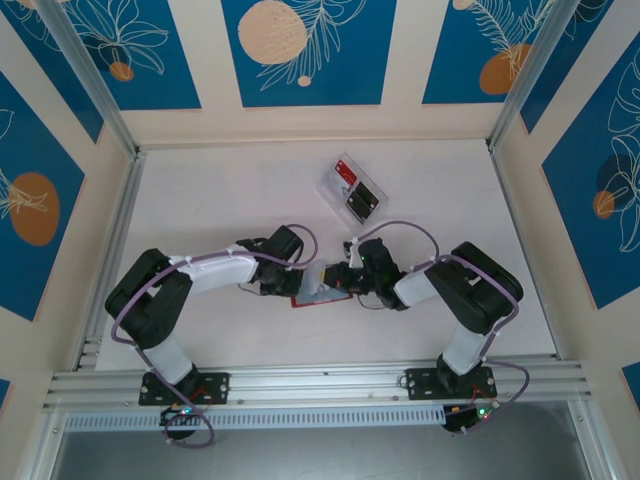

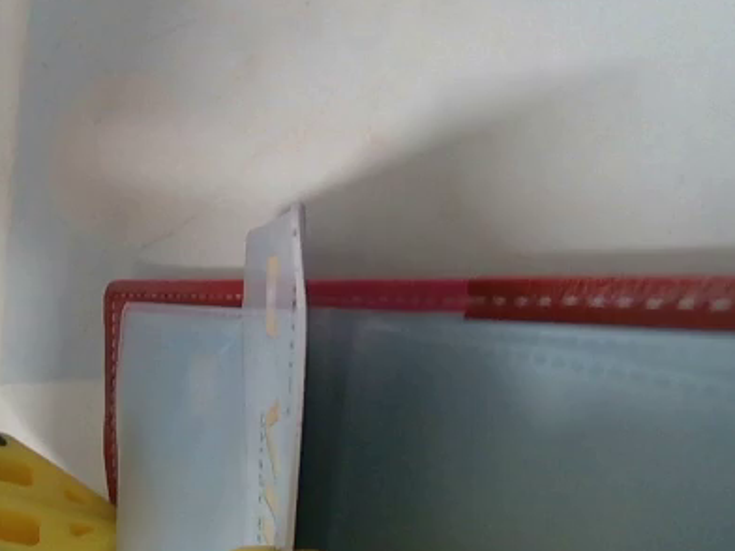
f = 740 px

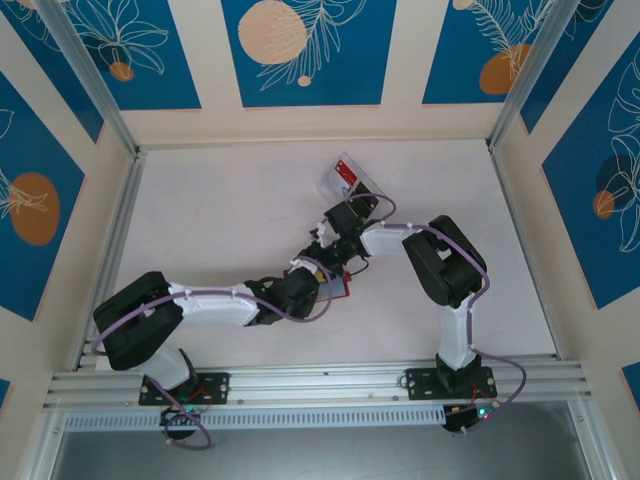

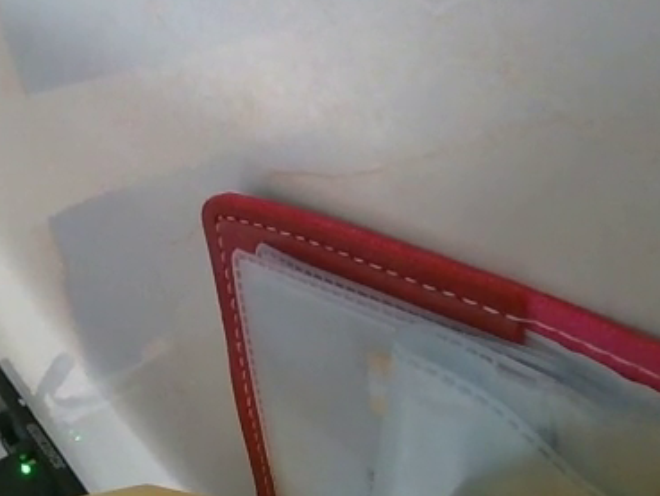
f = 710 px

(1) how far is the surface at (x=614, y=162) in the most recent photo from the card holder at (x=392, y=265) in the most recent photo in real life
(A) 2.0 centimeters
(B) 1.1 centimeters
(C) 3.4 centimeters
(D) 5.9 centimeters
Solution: C
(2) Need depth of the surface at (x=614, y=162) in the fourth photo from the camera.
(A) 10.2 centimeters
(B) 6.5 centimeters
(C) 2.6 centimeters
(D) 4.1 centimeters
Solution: B
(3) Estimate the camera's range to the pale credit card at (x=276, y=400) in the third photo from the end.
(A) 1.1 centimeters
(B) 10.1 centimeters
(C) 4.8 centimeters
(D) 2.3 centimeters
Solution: B
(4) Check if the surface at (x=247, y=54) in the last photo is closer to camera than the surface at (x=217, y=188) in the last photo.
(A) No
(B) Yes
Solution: B
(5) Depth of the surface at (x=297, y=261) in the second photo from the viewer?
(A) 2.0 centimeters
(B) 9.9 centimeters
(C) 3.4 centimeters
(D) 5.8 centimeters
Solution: B
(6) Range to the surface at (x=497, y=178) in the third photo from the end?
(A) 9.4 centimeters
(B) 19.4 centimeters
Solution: A
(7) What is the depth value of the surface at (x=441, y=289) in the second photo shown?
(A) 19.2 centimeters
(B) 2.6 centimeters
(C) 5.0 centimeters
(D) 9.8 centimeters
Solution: D
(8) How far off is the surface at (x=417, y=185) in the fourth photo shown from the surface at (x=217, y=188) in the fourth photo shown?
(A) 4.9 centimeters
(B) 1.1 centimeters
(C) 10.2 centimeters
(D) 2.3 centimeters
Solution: A
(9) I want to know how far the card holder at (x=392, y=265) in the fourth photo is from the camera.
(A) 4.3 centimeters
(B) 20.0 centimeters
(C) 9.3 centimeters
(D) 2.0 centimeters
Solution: C
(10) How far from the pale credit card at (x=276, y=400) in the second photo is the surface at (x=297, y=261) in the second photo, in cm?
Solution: 2.0 centimeters
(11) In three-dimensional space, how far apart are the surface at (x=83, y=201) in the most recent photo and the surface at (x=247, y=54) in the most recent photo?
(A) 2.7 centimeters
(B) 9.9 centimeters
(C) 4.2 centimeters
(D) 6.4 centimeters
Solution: B
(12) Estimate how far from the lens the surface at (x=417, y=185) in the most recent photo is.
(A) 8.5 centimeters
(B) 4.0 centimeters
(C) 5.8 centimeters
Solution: A
